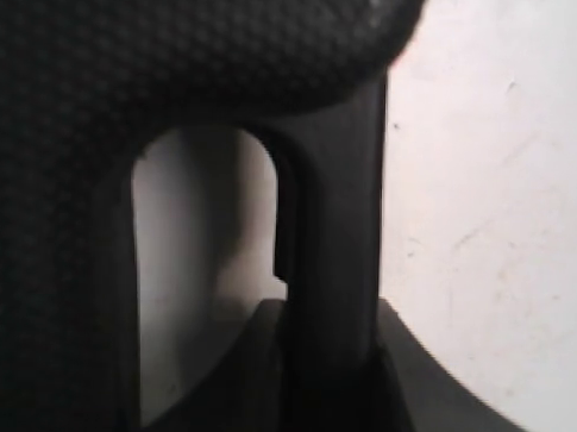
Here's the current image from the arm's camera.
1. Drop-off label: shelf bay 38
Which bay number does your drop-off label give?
Bay 38
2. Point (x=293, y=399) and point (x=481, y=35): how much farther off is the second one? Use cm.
3.0 centimeters
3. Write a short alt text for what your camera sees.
A blurry close-up of a dark, textured object with an opening in it, against a pale, marked surface.
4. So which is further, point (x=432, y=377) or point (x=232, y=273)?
Point (x=232, y=273)
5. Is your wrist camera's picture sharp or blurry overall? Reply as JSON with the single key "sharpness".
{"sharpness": "blurry"}
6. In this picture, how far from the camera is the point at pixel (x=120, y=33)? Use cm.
6.6 centimeters
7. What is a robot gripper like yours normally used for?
It is normally used to grasp, hold and move objects.
